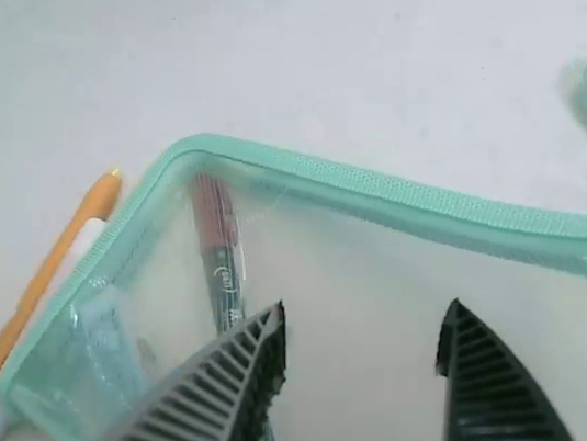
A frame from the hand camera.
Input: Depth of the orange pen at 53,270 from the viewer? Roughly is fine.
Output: 21 centimeters.
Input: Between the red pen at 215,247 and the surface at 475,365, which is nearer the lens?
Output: The surface at 475,365.
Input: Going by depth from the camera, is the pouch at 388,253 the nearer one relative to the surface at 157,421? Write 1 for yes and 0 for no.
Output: 0
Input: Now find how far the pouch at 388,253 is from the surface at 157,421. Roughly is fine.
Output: 12 centimeters.
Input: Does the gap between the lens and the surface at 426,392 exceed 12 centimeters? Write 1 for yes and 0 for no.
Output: 1
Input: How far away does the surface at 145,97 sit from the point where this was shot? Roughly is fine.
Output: 24 centimeters.
